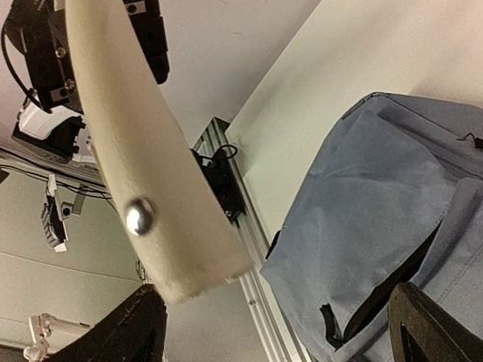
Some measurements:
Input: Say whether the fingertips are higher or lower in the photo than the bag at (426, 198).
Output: In the photo, the fingertips appear lower than the bag at (426, 198).
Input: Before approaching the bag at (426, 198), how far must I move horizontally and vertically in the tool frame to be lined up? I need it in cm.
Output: Aligning the claw with the bag at (426, 198) in the tool frame takes 12.0 centimeters right and 5.9 centimeters down.
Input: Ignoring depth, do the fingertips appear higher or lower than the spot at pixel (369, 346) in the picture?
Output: The fingertips are higher in the picture.
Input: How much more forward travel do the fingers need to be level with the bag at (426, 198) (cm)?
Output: The bag at (426, 198) lies ahead of the gripper tips, along the gripper axis, by 13.2 centimeters.
